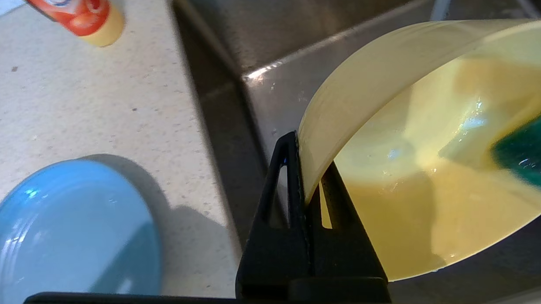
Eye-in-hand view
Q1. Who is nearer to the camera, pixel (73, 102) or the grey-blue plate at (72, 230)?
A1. grey-blue plate at (72, 230)

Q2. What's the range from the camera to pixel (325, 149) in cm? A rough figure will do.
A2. 9

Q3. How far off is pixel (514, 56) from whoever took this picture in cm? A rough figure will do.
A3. 11

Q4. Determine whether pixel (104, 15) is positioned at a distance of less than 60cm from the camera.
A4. yes

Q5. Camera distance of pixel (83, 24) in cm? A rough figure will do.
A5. 29

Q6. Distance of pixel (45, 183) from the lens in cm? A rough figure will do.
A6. 28

